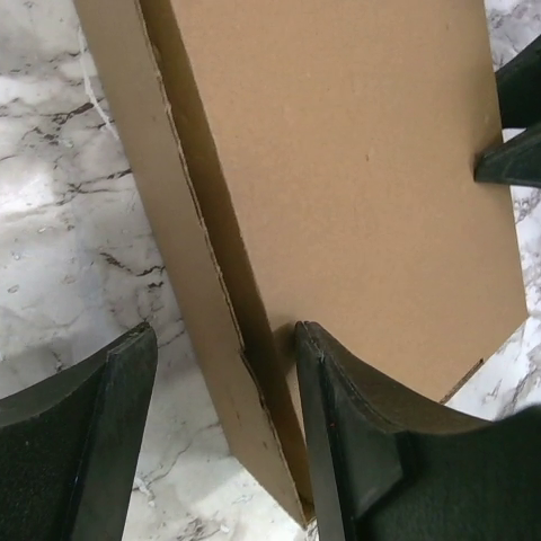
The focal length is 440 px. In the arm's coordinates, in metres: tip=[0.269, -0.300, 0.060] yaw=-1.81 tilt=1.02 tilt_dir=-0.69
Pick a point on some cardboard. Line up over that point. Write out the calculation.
Cardboard: pixel (303, 135)
Going straight down, the gripper lands at: (222, 330)
Error right in the picture ≈ 0.023 m
Error up in the picture ≈ 0.066 m
Picture right, in the arm's axes = (cos(yaw), sin(yaw)) = (cos(-1.81), sin(-1.81)) = (-0.237, -0.972)
Picture up, in the arm's axes = (-sin(yaw), cos(yaw)) = (0.972, -0.237)
Move = error right × picture right + error up × picture up = 0.023 × (-0.237, -0.972) + 0.066 × (0.972, -0.237) = (0.059, -0.038) m
Goal = tip + move = (0.269, -0.300) + (0.059, -0.038) = (0.328, -0.338) m
Length of the move = √(0.059² + (-0.038)²) = 0.070 m
Lined up already (within 0.02 m)? 0.070 ≥ 0.02, so no
